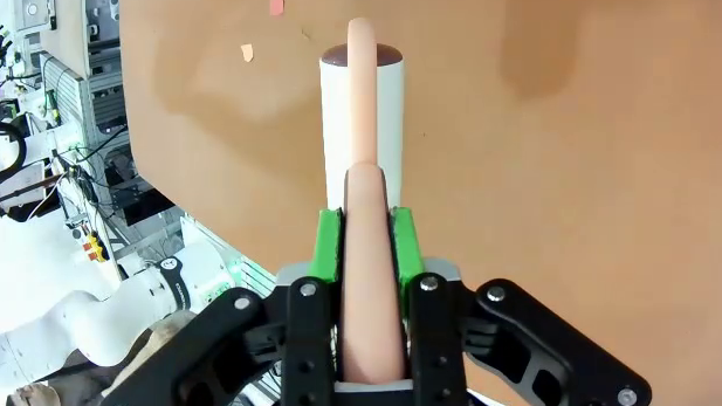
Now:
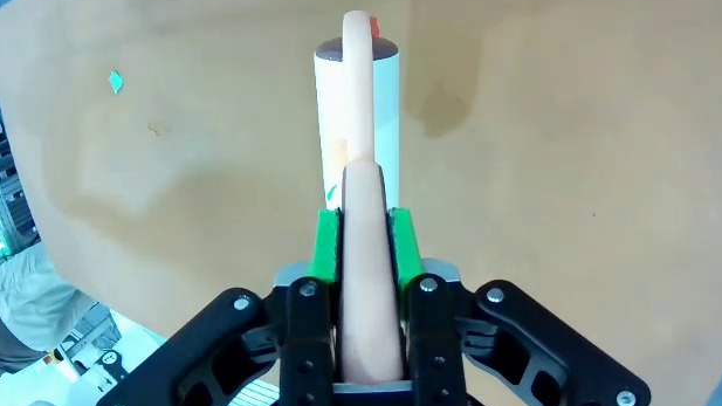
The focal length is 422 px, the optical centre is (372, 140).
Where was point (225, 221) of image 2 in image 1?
hidden
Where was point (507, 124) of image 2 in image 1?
[676, 97]
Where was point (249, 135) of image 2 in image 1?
[417, 56]
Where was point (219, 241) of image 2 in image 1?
hidden
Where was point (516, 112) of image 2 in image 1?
[687, 89]
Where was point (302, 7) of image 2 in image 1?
out of view
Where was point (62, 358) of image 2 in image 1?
[108, 258]
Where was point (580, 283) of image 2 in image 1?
[696, 272]
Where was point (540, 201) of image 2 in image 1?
[686, 180]
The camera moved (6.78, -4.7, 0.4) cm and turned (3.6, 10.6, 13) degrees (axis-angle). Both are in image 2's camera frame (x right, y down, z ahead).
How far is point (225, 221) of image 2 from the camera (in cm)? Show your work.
Match in image 1: hidden, so can't triangulate
Depth by eye: about 42.8 cm
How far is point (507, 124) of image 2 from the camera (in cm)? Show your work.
Match in image 1: (676, 97)
Lens distortion: too large to triangulate
Depth by eye: about 28.8 cm
